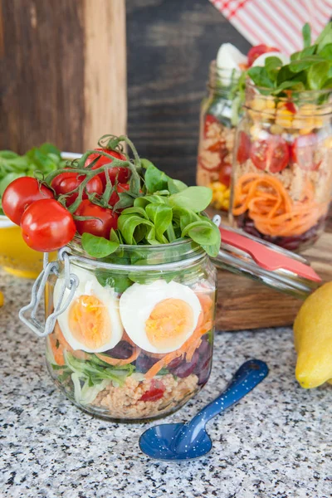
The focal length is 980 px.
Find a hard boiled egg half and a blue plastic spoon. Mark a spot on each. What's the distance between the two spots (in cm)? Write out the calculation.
Hard boiled egg half: at (90, 314), depth ≈ 56.4 cm
Blue plastic spoon: at (194, 429), depth ≈ 59.1 cm
Offset across the image ≈ 9.4 cm
Depth offset = 59.1 - 56.4 = 2.7 cm
Distance = √(offset across the image² + depth offset²) = √(9.4² + 2.7²) = 9.8 cm
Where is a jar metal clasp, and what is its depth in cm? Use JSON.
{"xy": [39, 293], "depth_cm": 58.2}
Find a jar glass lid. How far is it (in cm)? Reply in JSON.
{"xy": [265, 262], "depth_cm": 64.6}
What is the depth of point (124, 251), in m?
0.555
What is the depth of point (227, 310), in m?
0.702
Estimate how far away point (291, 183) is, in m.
0.724
